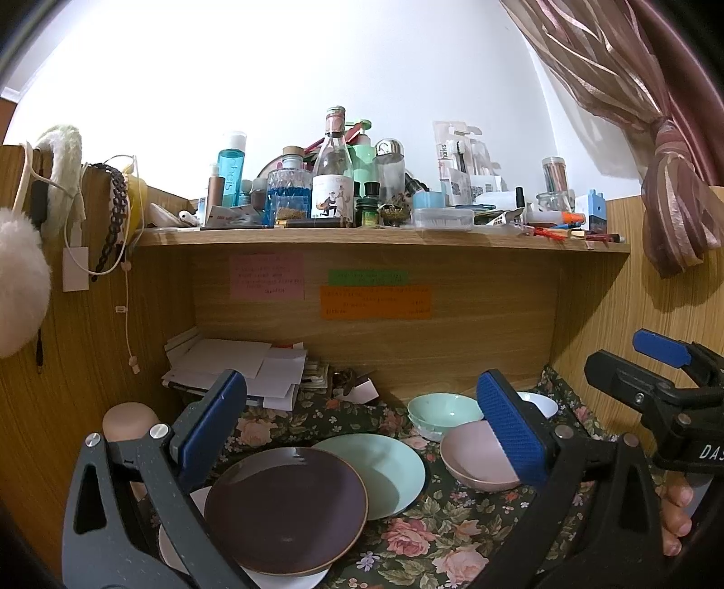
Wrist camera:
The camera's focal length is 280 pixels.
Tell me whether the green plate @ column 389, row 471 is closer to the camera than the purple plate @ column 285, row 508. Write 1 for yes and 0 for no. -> 0
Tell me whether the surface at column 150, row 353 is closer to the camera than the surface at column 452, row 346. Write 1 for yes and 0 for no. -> 1
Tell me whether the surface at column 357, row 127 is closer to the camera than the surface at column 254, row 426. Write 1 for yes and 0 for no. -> 0
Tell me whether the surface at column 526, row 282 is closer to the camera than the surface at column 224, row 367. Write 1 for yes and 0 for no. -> 0
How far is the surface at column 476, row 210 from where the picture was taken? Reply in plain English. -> Relative to the camera, the surface at column 476, row 210 sits at a depth of 31.1 centimetres.
